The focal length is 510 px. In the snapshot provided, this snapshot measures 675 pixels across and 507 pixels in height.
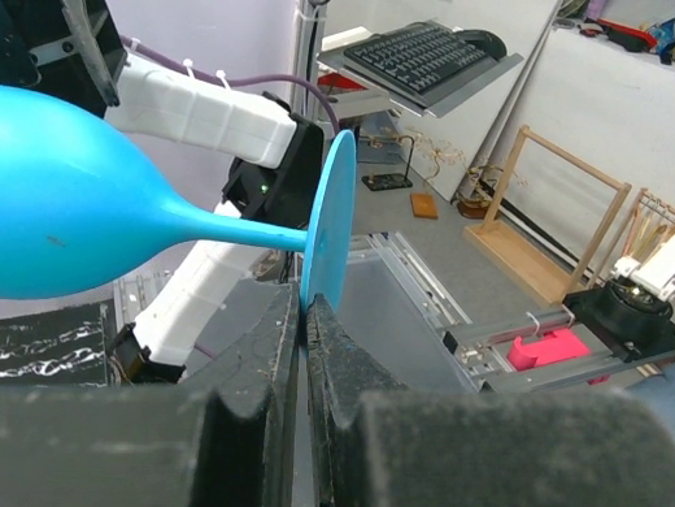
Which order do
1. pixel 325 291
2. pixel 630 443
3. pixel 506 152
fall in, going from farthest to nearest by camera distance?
pixel 506 152, pixel 325 291, pixel 630 443

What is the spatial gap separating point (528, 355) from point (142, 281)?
2.162 feet

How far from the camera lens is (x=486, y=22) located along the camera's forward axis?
2.717 meters

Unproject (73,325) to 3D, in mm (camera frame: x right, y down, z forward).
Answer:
(-408, 111, 762)

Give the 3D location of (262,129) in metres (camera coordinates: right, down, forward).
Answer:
(-0.070, -0.115, 0.468)

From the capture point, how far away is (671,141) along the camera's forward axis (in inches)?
78.47

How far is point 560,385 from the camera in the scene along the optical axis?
0.819m

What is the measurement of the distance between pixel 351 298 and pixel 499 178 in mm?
2039

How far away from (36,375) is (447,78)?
71.6 cm

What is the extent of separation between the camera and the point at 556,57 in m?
2.417

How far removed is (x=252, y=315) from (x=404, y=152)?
2398 mm

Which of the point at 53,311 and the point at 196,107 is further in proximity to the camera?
the point at 53,311

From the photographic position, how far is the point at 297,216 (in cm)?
53.5

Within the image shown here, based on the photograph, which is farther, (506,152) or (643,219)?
(506,152)

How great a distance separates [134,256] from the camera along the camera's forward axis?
0.171 meters

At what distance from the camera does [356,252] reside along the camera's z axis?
1.021 meters

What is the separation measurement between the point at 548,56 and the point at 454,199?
2.760 ft

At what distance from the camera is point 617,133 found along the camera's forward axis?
2.177 meters

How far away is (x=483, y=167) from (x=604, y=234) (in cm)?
80.5

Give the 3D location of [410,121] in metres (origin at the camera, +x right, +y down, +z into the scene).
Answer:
(0.435, -0.787, 3.043)

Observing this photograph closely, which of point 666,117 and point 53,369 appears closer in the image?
point 53,369

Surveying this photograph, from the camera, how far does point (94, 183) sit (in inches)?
6.21

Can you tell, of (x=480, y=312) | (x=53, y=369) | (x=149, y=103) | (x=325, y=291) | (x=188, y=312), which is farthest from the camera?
(x=480, y=312)
